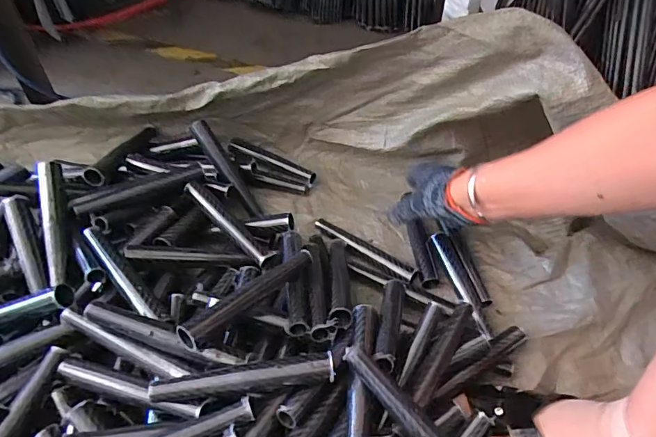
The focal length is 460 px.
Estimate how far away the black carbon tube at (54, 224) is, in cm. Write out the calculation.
Opposite edges: (48, 161), (62, 284)
Actual size ≈ 13.2 cm
Size in pixels = sqrt((62 - 48)^2 + (284 - 161)^2) = 124 px
Depth = focal length * actual size / size in pixels = 460 * 13.2 / 124 = 49.0 cm
